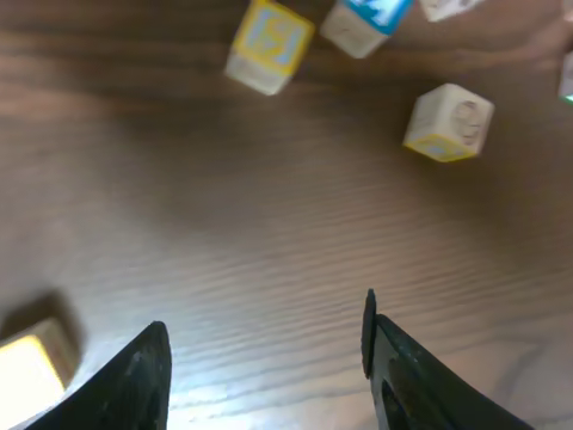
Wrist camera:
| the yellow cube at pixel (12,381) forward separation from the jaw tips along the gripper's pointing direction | 4.1 centimetres |
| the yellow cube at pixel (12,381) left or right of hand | left |
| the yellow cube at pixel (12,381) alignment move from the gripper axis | left by 10.1 centimetres, then down by 5.6 centimetres |
